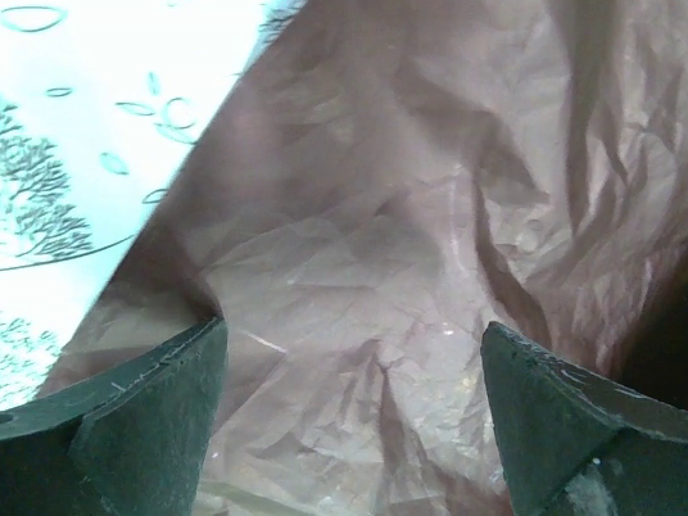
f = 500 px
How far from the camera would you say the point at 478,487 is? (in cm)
26.4 centimetres
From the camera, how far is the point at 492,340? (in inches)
5.3 inches
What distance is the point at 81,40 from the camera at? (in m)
0.103 metres
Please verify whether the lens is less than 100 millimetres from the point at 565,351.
no
